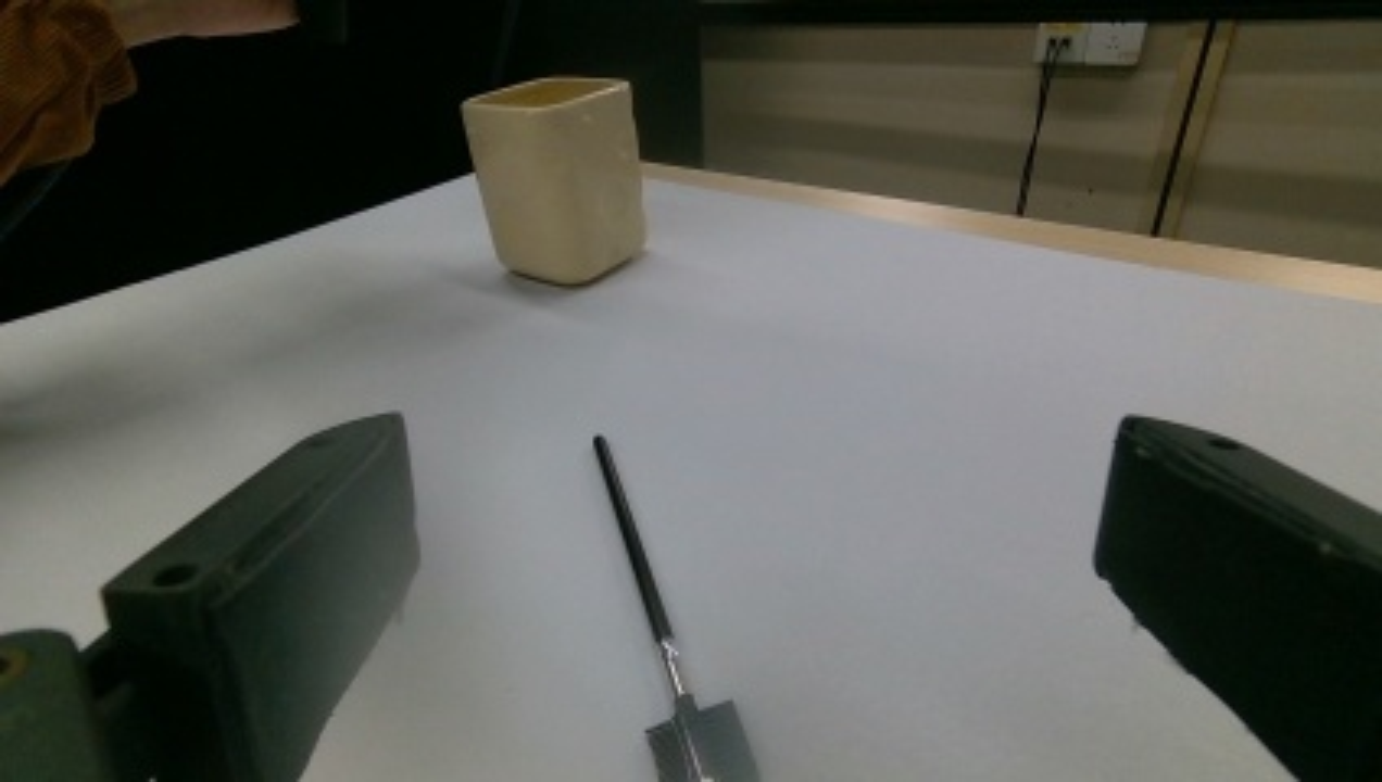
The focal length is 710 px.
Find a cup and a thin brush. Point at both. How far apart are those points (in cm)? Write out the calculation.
Cup: pixel (555, 177), depth ≈ 40.2 cm
Thin brush: pixel (640, 552), depth ≈ 24.4 cm
Offset across the image ≈ 18.6 cm
Depth offset = 40.2 − 24.4 = 15.8 cm
Straight-line distance = √(offset across the image² + depth offset²) = √(18.6² + 15.8²) = 24.4 cm
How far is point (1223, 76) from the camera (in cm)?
116.2
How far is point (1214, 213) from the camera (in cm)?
126.0
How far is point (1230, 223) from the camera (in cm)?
125.3
